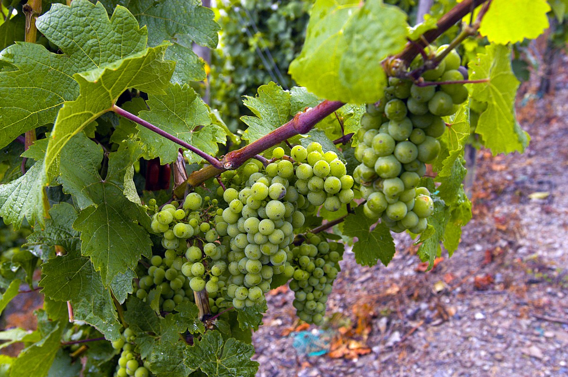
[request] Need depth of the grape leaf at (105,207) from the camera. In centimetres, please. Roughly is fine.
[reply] 51
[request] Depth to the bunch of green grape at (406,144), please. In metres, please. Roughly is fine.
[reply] 0.37
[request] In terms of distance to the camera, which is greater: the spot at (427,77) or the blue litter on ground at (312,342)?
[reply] blue litter on ground at (312,342)
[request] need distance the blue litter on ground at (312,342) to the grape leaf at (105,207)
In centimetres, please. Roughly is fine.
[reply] 120
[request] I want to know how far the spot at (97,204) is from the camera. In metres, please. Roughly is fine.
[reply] 0.50
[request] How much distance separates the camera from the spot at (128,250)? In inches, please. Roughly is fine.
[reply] 20
